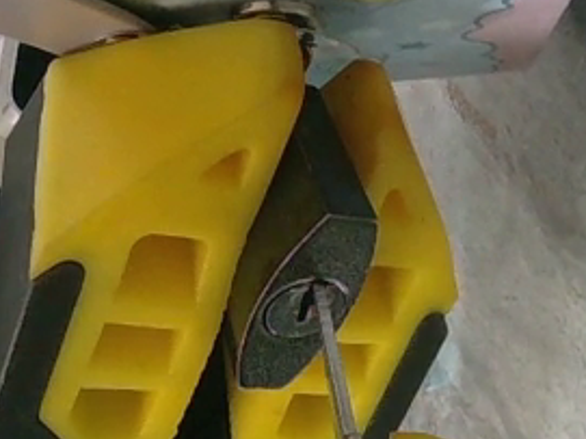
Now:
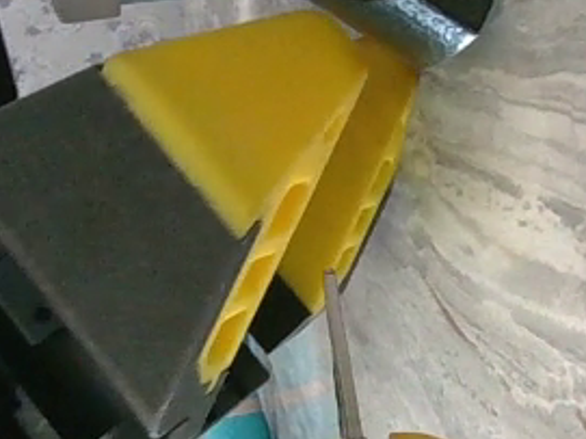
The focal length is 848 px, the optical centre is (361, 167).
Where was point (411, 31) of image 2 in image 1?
moved
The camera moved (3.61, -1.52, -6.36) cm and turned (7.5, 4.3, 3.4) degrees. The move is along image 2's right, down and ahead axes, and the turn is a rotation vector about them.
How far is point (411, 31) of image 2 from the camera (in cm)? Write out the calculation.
In image 1: it moved, so can't triangulate
Estimated depth ≈ 14.6 cm
